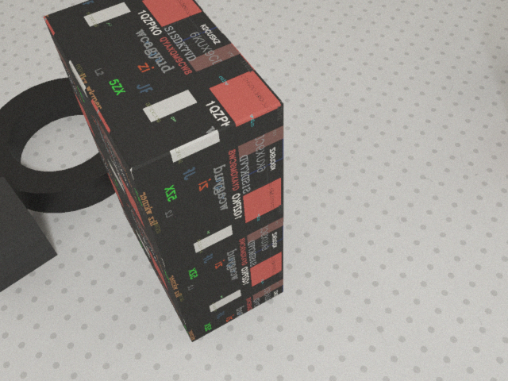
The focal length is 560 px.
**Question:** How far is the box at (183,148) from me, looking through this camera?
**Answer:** 20.7 cm

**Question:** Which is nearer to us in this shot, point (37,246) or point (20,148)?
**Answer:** point (37,246)

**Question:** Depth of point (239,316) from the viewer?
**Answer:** 34.4 cm

